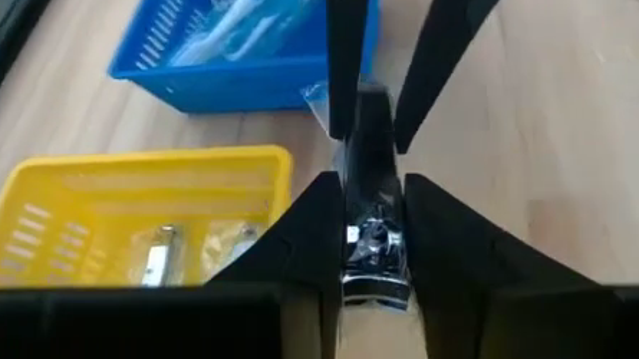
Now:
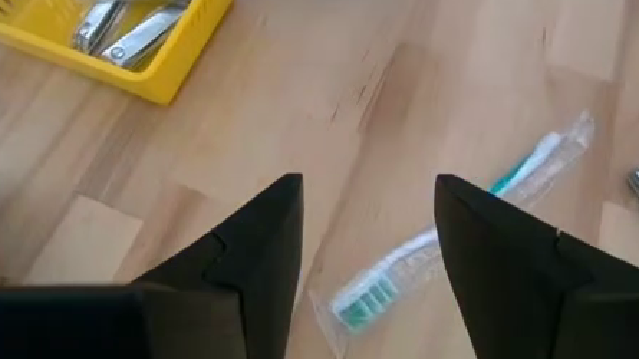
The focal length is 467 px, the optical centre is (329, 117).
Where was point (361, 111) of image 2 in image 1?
hidden
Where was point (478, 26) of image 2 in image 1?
[614, 139]
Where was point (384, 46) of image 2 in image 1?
[510, 215]
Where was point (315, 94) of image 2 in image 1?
hidden
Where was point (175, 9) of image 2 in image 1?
hidden
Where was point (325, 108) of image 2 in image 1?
hidden
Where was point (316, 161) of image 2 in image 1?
out of view
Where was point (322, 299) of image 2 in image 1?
out of view
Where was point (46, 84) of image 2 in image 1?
out of view
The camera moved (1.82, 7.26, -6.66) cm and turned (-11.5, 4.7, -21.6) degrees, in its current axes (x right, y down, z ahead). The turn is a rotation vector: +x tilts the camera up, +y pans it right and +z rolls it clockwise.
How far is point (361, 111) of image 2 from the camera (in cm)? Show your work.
Same point in image 1: hidden, so can't triangulate
Depth by eye ≈ 28.2 cm
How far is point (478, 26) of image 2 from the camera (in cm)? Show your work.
Same point in image 1: (614, 139)
Lens distortion: small
Corrected for the turn = (614, 139) rotated by (11.5, -4.7, 21.6) degrees = (553, 140)
Disparity in y = 140 - 26 = 114 px
Pixels from centre = 140 - 117 = 23 px
Depth = (focal length * move down - pixels from centre * move ahead) / disparity = (467 * 7.26 - 23 * (-6.66)) / 114 = (3390.42 - (-153.18)) / 114 = 3543.6 / 114 = 31.1 cm
